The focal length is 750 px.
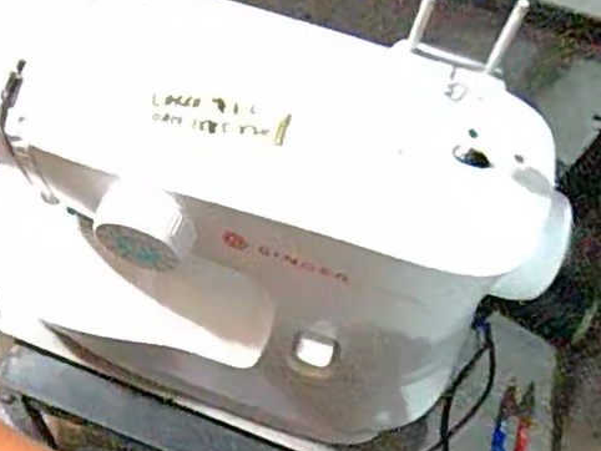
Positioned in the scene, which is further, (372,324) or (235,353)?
(235,353)

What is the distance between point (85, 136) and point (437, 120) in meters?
0.170

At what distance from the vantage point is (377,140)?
1.179 ft

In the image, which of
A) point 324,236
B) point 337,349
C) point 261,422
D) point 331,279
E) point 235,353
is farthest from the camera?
point 261,422

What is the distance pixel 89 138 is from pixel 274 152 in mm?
89

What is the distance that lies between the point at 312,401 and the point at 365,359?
0.259 ft

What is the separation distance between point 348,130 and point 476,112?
0.215ft

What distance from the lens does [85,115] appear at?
35.7cm

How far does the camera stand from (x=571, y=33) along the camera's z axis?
385 mm

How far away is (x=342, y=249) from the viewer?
0.342 m

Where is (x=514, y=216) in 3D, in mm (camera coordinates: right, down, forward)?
(98, -4, 349)

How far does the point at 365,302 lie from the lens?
0.385 m

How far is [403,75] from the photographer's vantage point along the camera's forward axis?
0.383 m

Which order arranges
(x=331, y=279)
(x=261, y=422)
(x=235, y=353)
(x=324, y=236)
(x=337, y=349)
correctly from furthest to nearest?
(x=261, y=422)
(x=235, y=353)
(x=337, y=349)
(x=331, y=279)
(x=324, y=236)

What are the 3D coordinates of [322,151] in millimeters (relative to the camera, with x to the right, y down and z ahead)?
(10, -35, 352)

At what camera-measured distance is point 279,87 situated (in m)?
0.363

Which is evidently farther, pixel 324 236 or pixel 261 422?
pixel 261 422

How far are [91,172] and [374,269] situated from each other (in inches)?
5.60

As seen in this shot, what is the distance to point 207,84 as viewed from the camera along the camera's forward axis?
36.0cm

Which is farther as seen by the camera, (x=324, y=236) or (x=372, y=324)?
(x=372, y=324)

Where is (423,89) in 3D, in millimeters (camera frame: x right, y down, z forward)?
(61, -68, 377)

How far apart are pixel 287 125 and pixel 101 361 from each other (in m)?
0.285

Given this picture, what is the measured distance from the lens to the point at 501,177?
0.355 m
